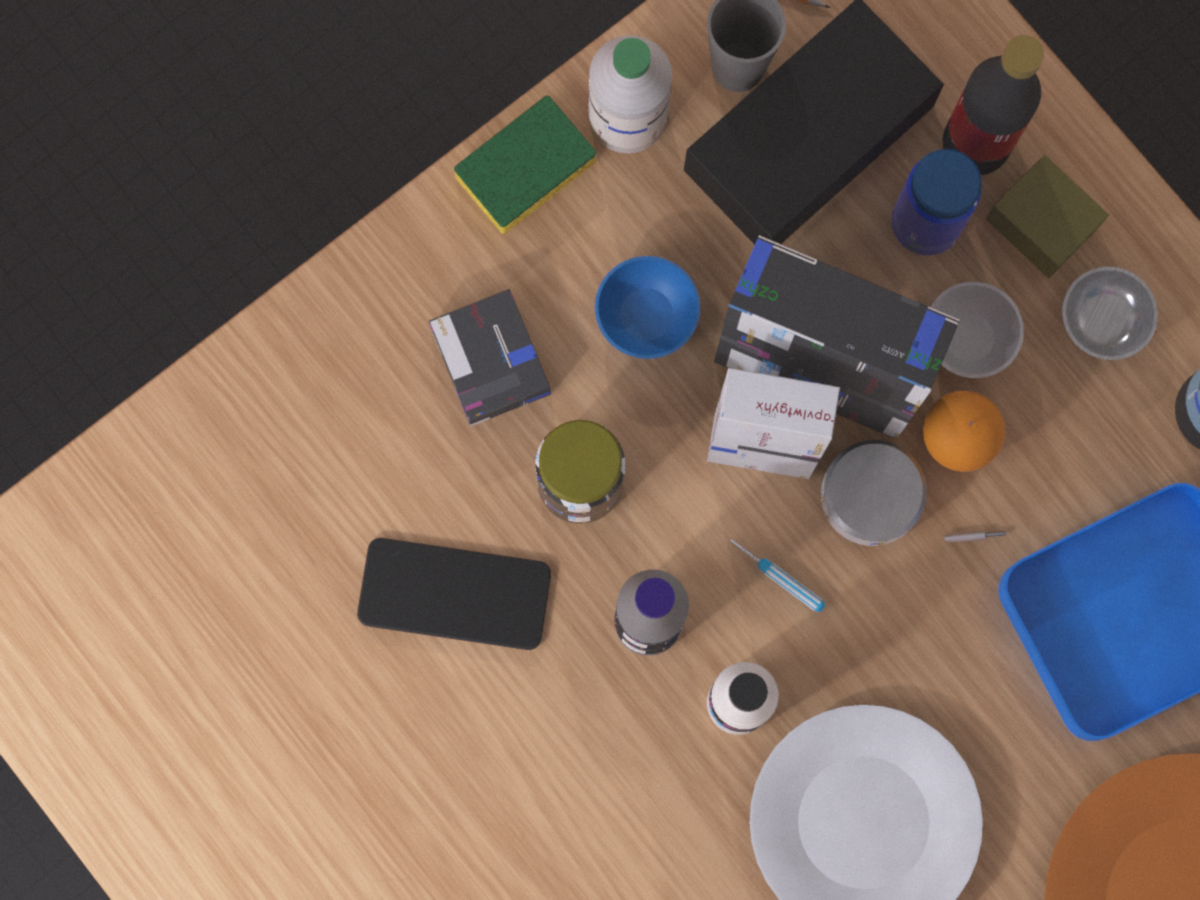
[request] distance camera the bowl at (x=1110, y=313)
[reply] around 2.13 metres
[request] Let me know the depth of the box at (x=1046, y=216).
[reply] around 2.10 metres
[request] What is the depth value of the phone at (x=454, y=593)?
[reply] around 2.08 metres
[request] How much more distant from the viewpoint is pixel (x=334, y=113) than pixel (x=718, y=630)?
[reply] around 0.89 metres
